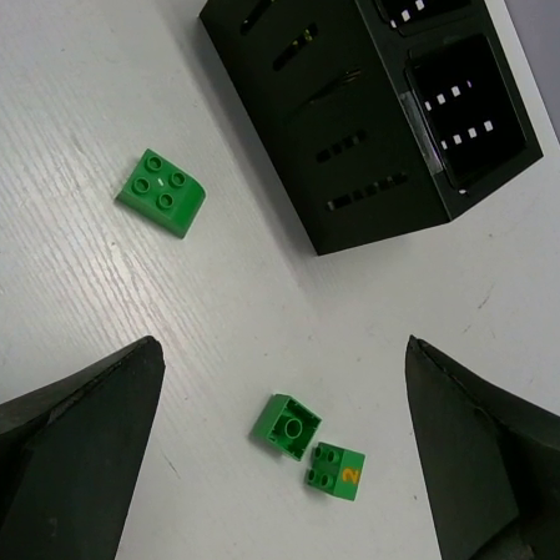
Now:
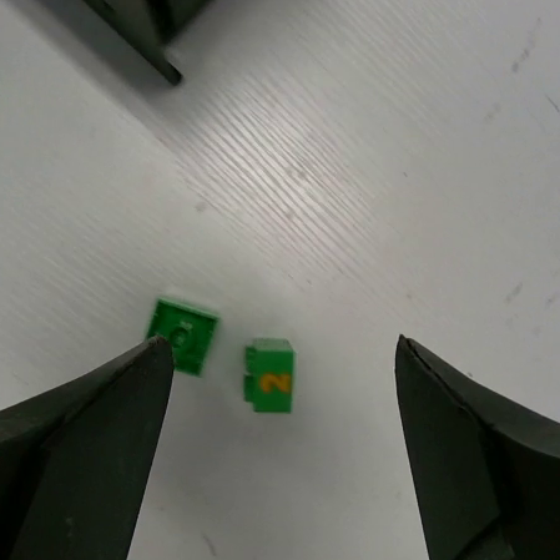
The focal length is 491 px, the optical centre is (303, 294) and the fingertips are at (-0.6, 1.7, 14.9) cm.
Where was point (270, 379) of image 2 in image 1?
[347, 472]
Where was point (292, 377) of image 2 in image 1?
[360, 474]
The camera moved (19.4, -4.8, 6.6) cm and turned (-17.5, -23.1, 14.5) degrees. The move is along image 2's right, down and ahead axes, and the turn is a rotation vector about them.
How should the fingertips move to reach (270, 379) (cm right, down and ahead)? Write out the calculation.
Same point in image 1: (347, 472)
Lens distortion: small
Corrected for the turn = (347, 472) rotated by (17.5, 23.1, -14.5) degrees = (586, 283)
Shift in x = 586 - 270 = 316 px
Pixels from centre = 586 - 303 = 283 px
Depth = (focal length * move right - pixels from centre * move ahead) / shift = (491 * 19.4 - 283 * 6.6) / 316 = (9525.4 - 1867.8) / 316 = 7657.6 / 316 = 24.2 cm
Right of the camera = (x - centre x) * depth / focal length = (270 - 303) * 24.2 / 491 = -1.6 cm
Down from the camera = (y - centre y) * depth / focal length = (379 - 294) * 24.2 / 491 = 4.2 cm
From the fingertips = (right, down, depth) - fingertips = (-1.6, 4.2, 24.2) - (-0.6, 1.7, 14.9) = (-1.0, 2.5, 9.3) cm
Between the fingers? no
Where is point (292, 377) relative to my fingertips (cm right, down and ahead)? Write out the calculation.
Same point in image 1: (360, 474)
Lens distortion: small
Corrected for the turn = (360, 474) rotated by (17.5, 23.1, -14.5) degrees = (602, 282)
Shift in x = 602 - 292 = 310 px
Pixels from centre = 602 - 303 = 299 px
Depth = (focal length * move right - pixels from centre * move ahead) / shift = (491 * 19.4 - 299 * 6.6) / 310 = (9525.4 - 1973.4) / 310 = 7552 / 310 = 24.4 cm
Right of the camera = (x - centre x) * depth / focal length = (292 - 303) * 24.4 / 491 = -0.5 cm
Down from the camera = (y - centre y) * depth / focal length = (377 - 294) * 24.4 / 491 = 4.1 cm
From the fingertips = (right, down, depth) - fingertips = (-0.5, 4.1, 24.4) - (-0.6, 1.7, 14.9) = (0.1, 2.4, 9.5) cm
Between the fingers? no
